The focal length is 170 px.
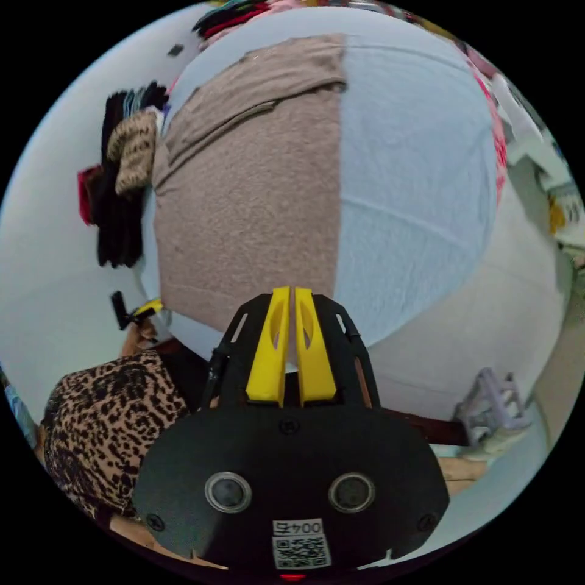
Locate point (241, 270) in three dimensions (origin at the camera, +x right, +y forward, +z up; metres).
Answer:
(-0.084, 0.261, 0.041)

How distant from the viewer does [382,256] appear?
17.1 cm

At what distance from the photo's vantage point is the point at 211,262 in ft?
0.94

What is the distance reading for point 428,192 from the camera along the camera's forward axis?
0.414ft

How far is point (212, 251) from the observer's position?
27.8 cm

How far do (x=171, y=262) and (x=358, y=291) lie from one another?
0.43m

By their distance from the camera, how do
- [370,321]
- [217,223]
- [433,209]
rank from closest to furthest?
[433,209] → [370,321] → [217,223]

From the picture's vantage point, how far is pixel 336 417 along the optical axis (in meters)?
0.05

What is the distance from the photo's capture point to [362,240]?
0.18 metres

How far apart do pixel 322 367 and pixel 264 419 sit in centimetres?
3.3

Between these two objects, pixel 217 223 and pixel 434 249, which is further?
pixel 217 223

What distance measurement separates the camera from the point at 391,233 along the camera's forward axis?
159 mm

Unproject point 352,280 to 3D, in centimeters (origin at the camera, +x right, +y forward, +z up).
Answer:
(7.0, 19.2, 1.9)

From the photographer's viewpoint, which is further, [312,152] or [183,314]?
[183,314]

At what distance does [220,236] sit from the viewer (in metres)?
0.26

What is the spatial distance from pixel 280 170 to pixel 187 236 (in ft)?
0.79

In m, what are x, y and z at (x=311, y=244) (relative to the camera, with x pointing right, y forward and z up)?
(0.022, 0.201, 0.064)

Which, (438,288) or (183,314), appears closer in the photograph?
(438,288)

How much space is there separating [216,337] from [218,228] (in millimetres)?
232

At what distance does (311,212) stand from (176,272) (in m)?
0.36

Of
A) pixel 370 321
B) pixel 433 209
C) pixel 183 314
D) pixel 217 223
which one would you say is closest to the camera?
pixel 433 209

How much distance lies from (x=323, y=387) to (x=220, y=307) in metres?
0.29

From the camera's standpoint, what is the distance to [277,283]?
237 millimetres
